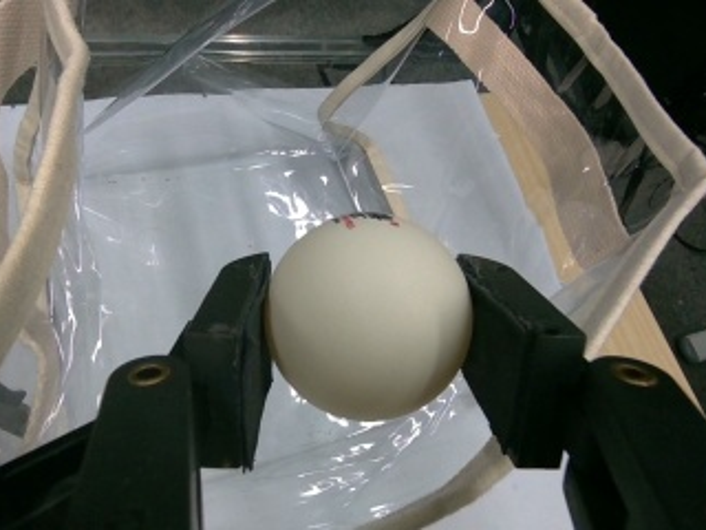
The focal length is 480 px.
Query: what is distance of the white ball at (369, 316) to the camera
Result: approximately 8.0 centimetres
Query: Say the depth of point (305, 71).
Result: approximately 118.0 centimetres
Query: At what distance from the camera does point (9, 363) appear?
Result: approximately 25.0 centimetres
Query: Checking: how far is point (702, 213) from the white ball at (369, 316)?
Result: approximately 168.6 centimetres
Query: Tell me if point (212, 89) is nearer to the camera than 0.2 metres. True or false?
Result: false
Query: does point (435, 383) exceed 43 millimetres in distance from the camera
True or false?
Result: true
